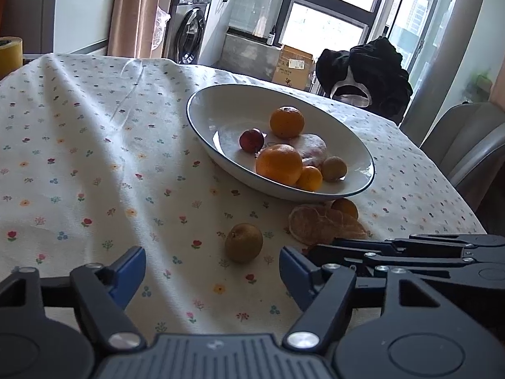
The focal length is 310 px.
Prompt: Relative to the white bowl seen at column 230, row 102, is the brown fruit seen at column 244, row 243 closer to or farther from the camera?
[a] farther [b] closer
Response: b

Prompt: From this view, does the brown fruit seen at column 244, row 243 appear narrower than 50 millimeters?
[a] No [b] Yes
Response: b

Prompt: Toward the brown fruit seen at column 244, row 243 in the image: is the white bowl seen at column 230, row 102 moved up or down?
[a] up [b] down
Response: b

